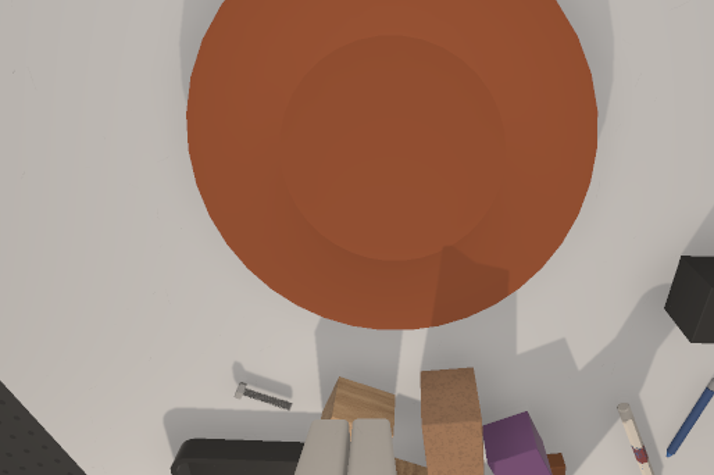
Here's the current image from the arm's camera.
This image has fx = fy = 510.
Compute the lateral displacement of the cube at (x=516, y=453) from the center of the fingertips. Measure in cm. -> right 10.6 centimetres
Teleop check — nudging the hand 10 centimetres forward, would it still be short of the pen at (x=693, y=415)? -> yes
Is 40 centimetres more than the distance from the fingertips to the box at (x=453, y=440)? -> yes
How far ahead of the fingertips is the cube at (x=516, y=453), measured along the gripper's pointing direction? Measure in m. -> approximately 0.217 metres
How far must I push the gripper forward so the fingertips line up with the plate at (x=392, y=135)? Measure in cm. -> approximately 24.5 centimetres
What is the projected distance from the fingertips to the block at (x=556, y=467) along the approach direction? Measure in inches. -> approximately 9.5 inches
